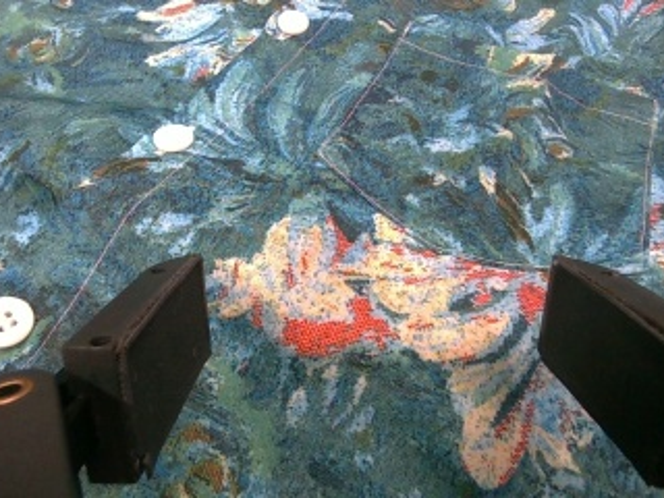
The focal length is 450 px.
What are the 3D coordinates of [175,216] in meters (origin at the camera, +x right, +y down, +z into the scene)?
(-0.049, -0.010, 0.141)

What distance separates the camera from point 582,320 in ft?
0.269

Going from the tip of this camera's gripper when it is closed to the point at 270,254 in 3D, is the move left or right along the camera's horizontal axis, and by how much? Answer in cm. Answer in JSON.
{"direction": "left", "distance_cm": 2.7}

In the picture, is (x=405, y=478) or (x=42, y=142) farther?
(x=42, y=142)

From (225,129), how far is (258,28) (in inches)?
2.32

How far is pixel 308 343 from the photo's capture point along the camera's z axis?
121 millimetres

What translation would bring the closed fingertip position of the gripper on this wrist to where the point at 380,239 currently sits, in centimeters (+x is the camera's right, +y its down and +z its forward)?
(0.6, -0.9, 2.6)

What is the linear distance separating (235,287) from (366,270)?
3.8 centimetres

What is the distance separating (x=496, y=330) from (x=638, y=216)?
0.066 meters

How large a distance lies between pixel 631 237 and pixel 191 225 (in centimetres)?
13.8

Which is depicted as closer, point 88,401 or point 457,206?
point 88,401

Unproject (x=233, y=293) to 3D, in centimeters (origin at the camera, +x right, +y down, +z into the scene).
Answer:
(-2.8, 1.3, 12.8)

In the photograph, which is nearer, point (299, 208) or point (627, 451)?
point (627, 451)

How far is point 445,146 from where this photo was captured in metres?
0.158

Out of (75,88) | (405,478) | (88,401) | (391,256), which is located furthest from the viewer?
(75,88)

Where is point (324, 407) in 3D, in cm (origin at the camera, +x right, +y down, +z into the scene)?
(-0.2, 4.0, 11.3)

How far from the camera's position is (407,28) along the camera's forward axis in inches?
7.54

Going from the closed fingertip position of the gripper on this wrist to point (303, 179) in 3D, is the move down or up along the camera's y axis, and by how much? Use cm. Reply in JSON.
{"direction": "up", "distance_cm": 2.9}

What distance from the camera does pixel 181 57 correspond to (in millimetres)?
179

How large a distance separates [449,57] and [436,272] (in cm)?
10.0

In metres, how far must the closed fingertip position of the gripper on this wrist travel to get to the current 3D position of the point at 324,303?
0.021

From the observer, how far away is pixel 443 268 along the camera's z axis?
13.4 cm

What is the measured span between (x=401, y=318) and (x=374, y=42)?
12.1 cm

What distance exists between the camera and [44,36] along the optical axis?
18.3cm

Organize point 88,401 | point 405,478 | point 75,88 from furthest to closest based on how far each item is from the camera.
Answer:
1. point 75,88
2. point 405,478
3. point 88,401

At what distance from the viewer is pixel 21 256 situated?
0.133 meters

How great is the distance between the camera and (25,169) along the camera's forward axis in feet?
0.488
